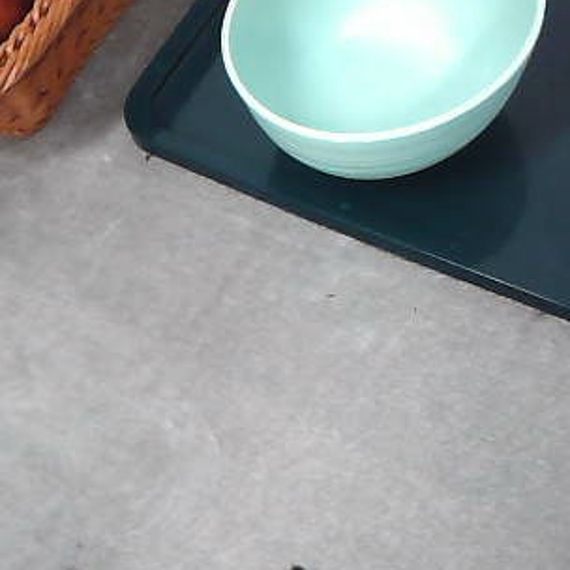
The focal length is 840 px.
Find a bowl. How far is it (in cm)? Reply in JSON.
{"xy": [372, 59], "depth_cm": 37.8}
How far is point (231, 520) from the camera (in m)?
0.322
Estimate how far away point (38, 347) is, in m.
0.377
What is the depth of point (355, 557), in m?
0.304
